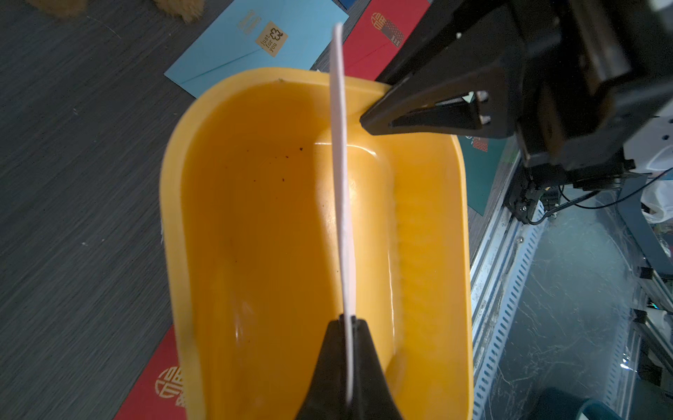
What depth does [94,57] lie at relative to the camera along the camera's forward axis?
22.1 centimetres

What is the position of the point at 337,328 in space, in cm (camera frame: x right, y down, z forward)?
(-0.2, 4.3, 8.6)

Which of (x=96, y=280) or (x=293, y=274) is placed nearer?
(x=293, y=274)

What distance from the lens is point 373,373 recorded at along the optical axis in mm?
66

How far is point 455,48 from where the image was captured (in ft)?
0.29

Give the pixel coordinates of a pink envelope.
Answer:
[341, 181]

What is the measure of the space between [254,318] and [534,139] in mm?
176

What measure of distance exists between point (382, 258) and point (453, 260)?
0.05 m

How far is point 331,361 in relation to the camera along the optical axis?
71 millimetres

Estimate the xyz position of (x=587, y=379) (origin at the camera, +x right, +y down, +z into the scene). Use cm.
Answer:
(50.0, 33.6, 47.6)

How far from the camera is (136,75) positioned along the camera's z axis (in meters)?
0.23

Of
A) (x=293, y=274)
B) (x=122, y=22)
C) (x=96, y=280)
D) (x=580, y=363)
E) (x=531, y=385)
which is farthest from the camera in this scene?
(x=580, y=363)

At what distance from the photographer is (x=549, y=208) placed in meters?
0.46

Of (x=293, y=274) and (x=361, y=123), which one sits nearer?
(x=361, y=123)

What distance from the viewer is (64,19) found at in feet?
0.71

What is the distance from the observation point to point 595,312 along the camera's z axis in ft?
1.67

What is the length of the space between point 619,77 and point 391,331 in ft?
0.64

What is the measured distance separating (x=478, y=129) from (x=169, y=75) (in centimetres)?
29.2
